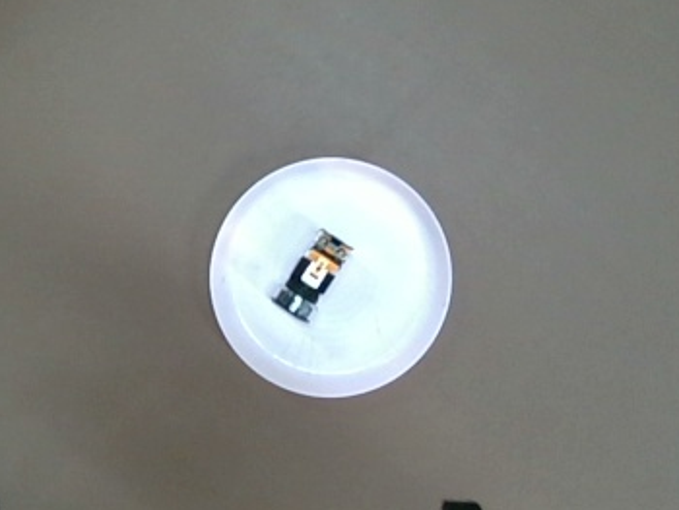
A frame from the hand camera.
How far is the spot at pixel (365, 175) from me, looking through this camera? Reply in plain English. That's 58.1cm.
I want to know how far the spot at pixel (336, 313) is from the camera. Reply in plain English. Approximately 59.6cm.
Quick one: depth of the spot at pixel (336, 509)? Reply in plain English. I'd estimate 61.5cm.
